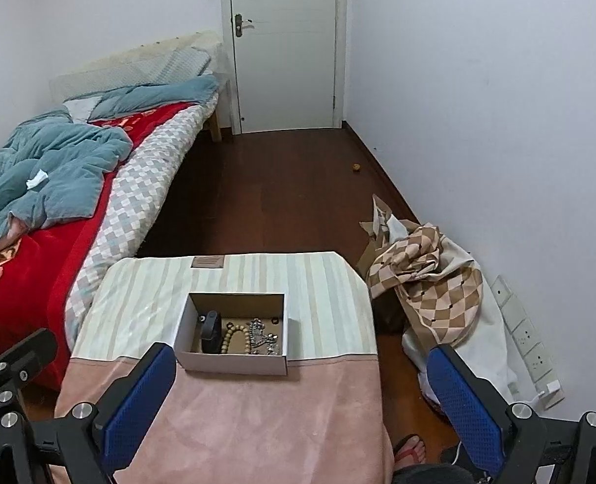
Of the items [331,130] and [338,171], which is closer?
[338,171]

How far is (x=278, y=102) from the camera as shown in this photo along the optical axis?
2.34 m

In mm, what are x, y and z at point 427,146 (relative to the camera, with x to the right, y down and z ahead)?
(567, -426, 1204)

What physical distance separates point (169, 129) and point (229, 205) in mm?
545

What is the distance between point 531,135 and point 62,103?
3071mm

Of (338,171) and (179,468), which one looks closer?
(179,468)

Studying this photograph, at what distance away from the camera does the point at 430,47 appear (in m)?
0.99

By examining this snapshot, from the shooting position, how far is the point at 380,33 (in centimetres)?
141.7

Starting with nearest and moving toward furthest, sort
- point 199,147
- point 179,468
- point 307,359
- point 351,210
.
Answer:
point 179,468 → point 307,359 → point 351,210 → point 199,147

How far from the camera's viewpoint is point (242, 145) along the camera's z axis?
229.0 cm

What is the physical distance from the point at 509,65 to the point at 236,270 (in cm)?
94.0

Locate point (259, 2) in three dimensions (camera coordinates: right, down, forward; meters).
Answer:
(-0.292, -1.816, 1.735)

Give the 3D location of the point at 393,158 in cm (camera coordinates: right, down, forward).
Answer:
(54.0, -47.9, 160.9)

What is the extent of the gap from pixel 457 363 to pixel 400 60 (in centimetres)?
161.0

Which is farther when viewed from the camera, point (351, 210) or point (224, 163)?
point (224, 163)

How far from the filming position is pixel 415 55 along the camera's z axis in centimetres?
112.3

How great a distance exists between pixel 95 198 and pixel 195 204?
35.23 inches

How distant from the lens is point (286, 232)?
147.4 centimetres

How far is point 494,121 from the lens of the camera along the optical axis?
73.7cm

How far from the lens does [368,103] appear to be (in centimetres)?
185.1

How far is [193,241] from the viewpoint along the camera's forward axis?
143.3cm

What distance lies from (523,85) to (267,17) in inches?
78.04

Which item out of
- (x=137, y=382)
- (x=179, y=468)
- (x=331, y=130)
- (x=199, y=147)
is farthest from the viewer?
(x=331, y=130)
